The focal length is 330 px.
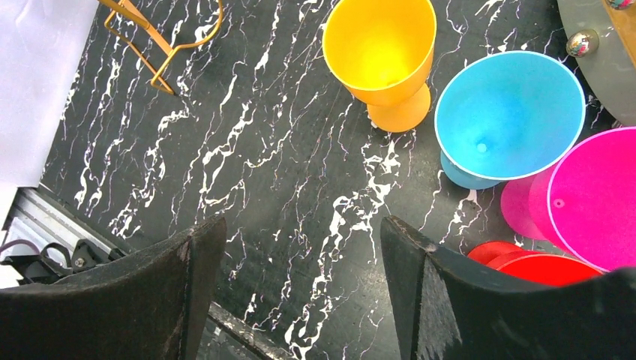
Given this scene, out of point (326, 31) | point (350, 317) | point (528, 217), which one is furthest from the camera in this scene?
point (350, 317)

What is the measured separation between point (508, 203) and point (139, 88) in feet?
1.87

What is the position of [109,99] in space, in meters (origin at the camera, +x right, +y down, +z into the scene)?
(-0.367, -0.147, 0.566)

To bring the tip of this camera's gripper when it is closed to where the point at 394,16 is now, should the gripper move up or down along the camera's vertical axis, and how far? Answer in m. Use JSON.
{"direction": "up", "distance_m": 0.154}

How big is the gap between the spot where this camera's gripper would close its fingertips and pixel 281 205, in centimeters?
29.0

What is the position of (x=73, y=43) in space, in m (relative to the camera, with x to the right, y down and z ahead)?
(-0.456, -0.261, 0.599)

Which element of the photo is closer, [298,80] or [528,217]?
[528,217]

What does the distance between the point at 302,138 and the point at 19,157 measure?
56.8 centimetres

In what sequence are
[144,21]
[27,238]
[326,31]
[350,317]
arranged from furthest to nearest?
[27,238], [144,21], [350,317], [326,31]

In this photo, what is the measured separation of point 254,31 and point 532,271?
1.463ft

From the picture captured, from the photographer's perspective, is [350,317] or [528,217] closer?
[528,217]

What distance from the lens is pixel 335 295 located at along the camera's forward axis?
402mm

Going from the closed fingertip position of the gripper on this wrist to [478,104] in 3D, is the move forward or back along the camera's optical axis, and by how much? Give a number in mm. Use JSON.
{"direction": "forward", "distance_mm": 118}

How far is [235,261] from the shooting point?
455mm

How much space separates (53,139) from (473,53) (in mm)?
728

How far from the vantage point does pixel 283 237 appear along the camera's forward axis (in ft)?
1.42

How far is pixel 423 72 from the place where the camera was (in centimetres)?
24.1

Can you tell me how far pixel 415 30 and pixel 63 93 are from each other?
2.165 feet

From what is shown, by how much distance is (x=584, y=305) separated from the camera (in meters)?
0.04

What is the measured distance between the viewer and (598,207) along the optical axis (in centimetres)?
25.6

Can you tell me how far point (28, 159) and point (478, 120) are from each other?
76.9 centimetres

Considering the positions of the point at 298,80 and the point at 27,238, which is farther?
the point at 27,238

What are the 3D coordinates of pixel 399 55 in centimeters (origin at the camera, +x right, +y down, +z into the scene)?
(7.7, -12.3, 31.0)

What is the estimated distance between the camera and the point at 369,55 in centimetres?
30.7

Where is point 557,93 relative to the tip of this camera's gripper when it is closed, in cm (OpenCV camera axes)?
(16.3, -7.6, 6.0)

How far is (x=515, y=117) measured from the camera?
26.7 cm

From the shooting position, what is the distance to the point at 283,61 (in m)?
0.45
